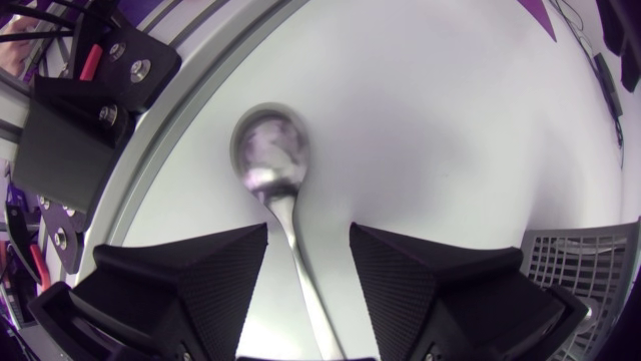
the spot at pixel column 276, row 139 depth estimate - 13 centimetres
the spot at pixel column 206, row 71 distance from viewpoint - 12 centimetres
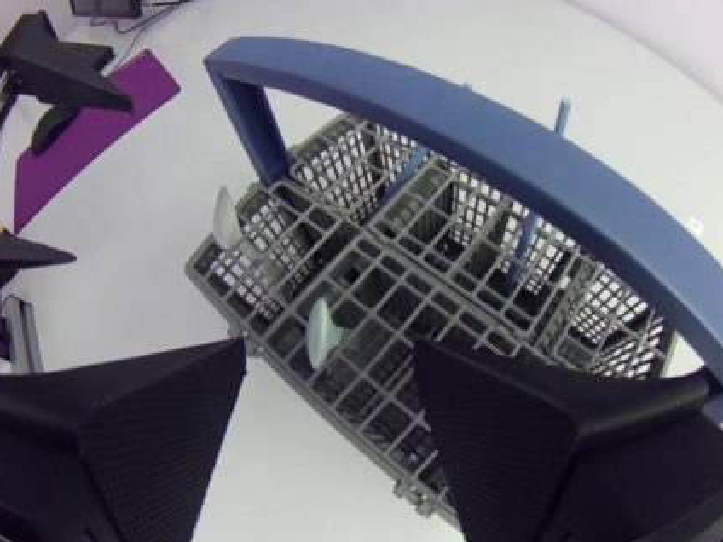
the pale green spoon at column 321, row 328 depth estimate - 12 centimetres
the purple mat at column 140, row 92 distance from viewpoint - 49 centimetres
